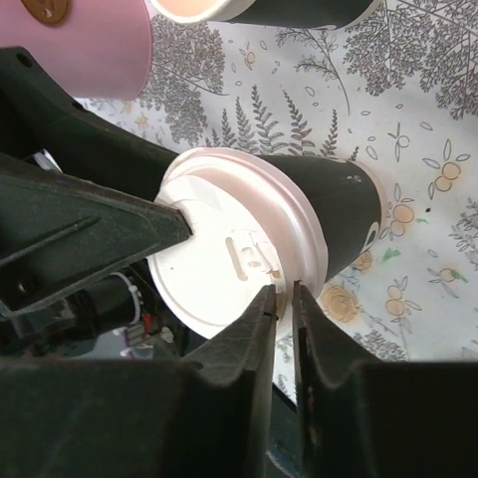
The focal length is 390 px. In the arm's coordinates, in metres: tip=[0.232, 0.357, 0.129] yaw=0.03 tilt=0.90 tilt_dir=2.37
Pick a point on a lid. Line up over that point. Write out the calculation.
Lid: at (209, 276)
Spot straight below the gripper: (411, 237)
Error right in the image ≈ -0.038 m
Error up in the image ≈ -0.001 m
Image right, in the arm's axes = (cos(yaw), sin(yaw)) = (cos(0.03), sin(0.03)) = (1.000, 0.030)
Image up, in the arm's axes = (-sin(yaw), cos(yaw)) = (-0.030, 1.000)
Move = error right × image right + error up × image up = -0.038 × (1.000, 0.030) + (-0.001) × (-0.030, 1.000) = (-0.038, -0.002) m
New position = tip + move = (0.232, 0.357) + (-0.038, -0.002) = (0.194, 0.355) m
Distance to move = √((-0.038)² + (-0.002)²) = 0.038 m
Lined up already (within 0.02 m)? 0.038 ≥ 0.02, so no
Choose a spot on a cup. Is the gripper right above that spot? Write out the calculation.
Cup: at (295, 14)
Spot straight below the gripper: (411, 237)
Error right in the image ≈ -0.037 m
Error up in the image ≈ 0.112 m
Image right, in the arm's axes = (cos(yaw), sin(yaw)) = (cos(0.03), sin(0.03)) = (1.000, 0.030)
Image up, in the arm's axes = (-sin(yaw), cos(yaw)) = (-0.030, 1.000)
Move = error right × image right + error up × image up = -0.037 × (1.000, 0.030) + 0.112 × (-0.030, 1.000) = (-0.040, 0.111) m
New position = tip + move = (0.232, 0.357) + (-0.040, 0.111) = (0.192, 0.468) m
Distance to move = √((-0.040)² + 0.111²) = 0.118 m
Lined up (within 0.02 m)? 0.118 ≥ 0.02, so no
